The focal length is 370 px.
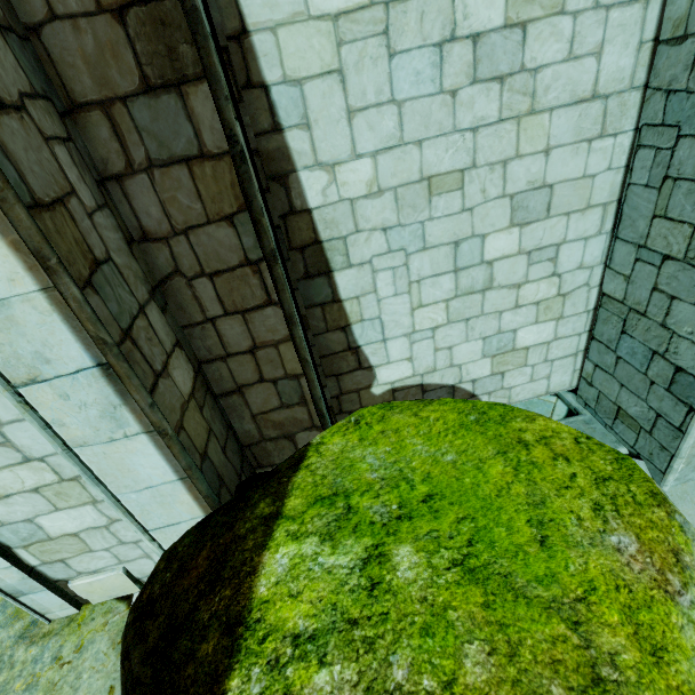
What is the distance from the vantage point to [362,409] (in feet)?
7.26

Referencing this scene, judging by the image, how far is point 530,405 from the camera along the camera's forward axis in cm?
566

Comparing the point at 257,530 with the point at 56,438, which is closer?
the point at 257,530

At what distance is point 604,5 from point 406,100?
1.74 metres

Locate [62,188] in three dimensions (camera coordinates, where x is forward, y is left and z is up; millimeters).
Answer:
(2041, 1592, 888)

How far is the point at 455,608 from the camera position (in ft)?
3.40

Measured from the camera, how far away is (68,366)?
210 cm

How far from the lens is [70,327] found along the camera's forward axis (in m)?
1.98

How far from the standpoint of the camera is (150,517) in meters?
2.89

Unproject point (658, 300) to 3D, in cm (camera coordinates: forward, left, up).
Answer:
(370, -312, 47)

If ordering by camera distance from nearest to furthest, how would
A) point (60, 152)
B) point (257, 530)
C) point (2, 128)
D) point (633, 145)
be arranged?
point (257, 530) → point (2, 128) → point (60, 152) → point (633, 145)

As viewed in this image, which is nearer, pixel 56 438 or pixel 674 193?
pixel 56 438

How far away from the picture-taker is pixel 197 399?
122 inches

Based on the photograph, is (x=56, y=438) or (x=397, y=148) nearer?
(x=56, y=438)

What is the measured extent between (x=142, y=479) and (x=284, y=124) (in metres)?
3.05

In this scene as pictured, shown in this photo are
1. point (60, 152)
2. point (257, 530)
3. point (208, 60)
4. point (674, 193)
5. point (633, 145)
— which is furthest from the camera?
point (633, 145)

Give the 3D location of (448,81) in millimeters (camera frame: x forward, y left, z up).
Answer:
(3158, -860, 2257)

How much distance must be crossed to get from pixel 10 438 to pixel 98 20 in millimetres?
2817

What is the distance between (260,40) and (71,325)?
250cm

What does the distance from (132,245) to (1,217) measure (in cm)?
102

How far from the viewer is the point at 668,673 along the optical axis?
991 mm

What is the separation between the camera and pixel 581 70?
328 cm

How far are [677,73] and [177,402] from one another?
482cm
